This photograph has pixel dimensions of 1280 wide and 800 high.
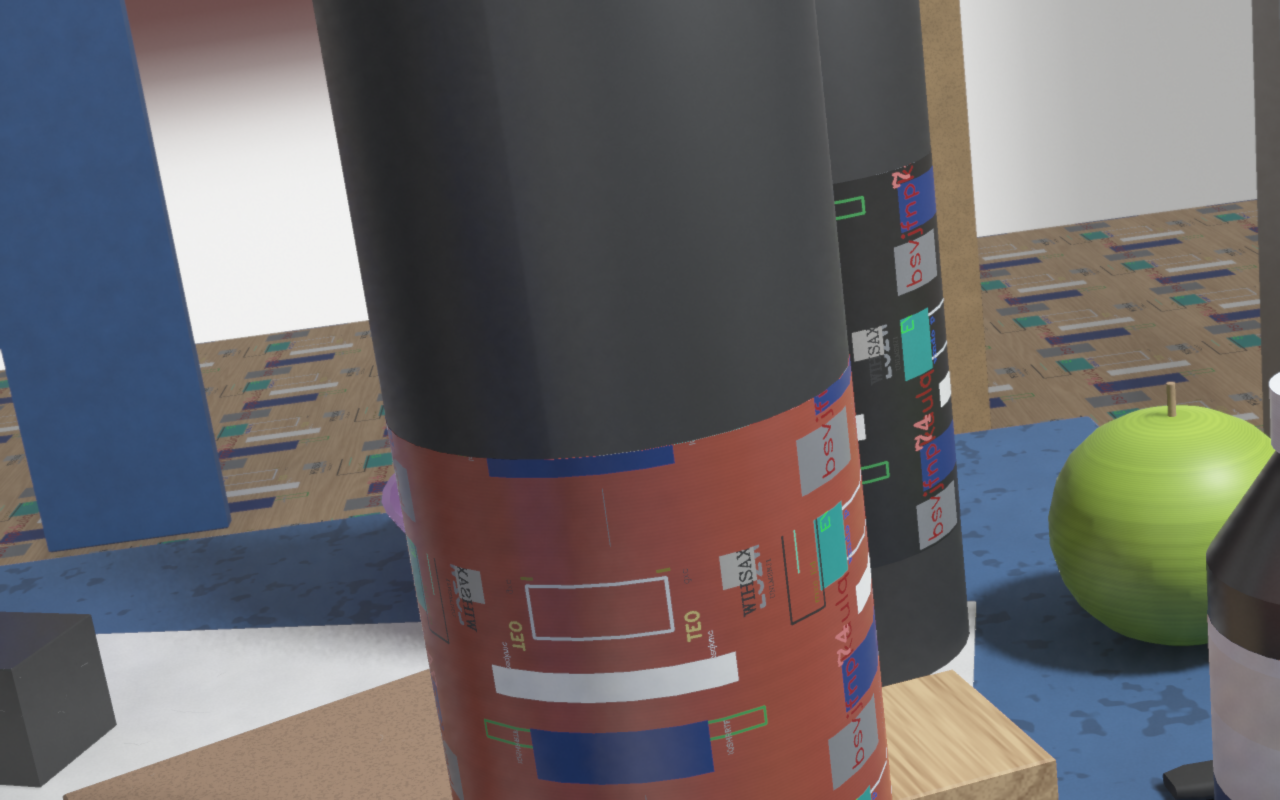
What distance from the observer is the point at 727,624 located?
313 mm

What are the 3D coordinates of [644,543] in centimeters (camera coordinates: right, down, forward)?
(0.1, 2.4, 30.6)

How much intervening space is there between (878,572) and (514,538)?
24.3cm

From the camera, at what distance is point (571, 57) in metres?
0.282

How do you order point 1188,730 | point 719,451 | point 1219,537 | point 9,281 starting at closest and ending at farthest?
point 719,451
point 1219,537
point 1188,730
point 9,281

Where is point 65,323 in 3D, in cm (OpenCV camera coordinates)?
(-106.9, -14.2, 337.4)

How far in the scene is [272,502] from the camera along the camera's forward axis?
11.891 feet

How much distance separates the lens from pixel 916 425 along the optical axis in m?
0.530

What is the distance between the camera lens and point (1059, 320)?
415.0cm

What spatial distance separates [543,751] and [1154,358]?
3639 mm

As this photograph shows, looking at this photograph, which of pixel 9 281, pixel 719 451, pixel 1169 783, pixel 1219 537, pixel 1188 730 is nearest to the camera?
pixel 719 451

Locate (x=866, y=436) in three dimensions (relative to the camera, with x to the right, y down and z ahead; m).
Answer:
(0.065, 0.010, 0.521)

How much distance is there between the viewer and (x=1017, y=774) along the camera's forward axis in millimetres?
399

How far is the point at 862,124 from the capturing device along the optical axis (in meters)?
0.498

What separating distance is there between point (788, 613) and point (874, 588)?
22.1 cm

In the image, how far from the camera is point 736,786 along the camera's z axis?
0.322m

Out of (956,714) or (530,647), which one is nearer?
(530,647)

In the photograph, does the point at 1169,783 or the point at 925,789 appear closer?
the point at 925,789

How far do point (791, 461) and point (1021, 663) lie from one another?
0.874ft

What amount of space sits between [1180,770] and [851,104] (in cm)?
19.7

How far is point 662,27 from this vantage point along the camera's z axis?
0.284m

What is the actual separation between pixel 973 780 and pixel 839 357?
121mm

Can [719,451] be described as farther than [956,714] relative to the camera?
No
